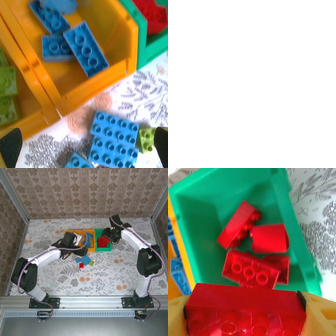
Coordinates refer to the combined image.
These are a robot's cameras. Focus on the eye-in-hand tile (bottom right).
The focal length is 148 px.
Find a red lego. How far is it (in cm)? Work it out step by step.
Position in the image: (244, 312)
Edge pixels: (185, 309), (304, 309)
Apparent size = 304 - 185 = 119 px
Physical size: about 6.2 cm
Distance = focal length * physical size / apparent size = 148 * 6.2 / 119 = 7.7 cm
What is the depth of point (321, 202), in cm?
17.3
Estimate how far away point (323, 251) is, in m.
0.179
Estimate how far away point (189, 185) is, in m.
0.154
